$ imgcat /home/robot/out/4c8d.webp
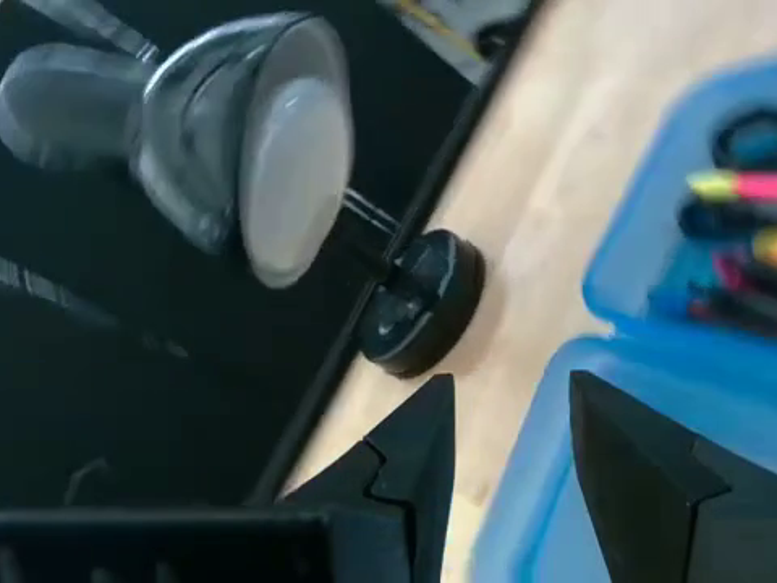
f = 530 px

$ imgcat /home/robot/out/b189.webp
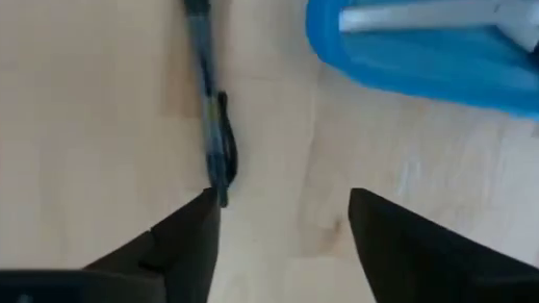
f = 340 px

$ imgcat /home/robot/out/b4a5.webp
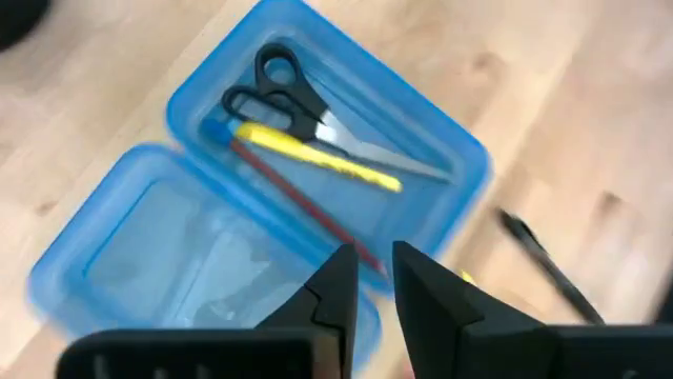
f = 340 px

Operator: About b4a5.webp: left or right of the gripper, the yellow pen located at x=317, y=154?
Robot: Left.
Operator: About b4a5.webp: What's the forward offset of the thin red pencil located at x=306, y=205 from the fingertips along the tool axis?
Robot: ~15.2 centimeters.
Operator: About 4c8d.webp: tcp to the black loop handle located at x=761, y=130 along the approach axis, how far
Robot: ~16.4 centimeters.
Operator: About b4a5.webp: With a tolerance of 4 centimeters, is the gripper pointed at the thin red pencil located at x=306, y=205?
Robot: Nope.
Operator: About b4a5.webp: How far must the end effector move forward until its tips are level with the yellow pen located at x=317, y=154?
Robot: ~16.0 centimeters.
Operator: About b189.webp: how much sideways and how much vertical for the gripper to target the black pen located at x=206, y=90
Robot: 3.1 centimeters left; 2.5 centimeters up.
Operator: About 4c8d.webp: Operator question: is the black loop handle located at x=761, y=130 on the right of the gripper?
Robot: Yep.
